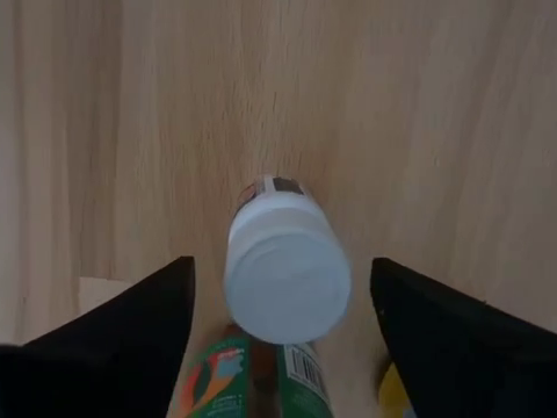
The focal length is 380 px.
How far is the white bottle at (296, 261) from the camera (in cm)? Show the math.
Real span ≈ 3.1 cm
Edges: (228, 254), (349, 267)
Apparent span = √((349 - 228)² + (267 - 254)²) = 122 px
Depth = focal length · real span / apparent span = 380 · 3.1 / 122 = 9.7 cm
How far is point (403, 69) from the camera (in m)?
0.146
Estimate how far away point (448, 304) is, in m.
0.075
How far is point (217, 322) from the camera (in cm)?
17.7
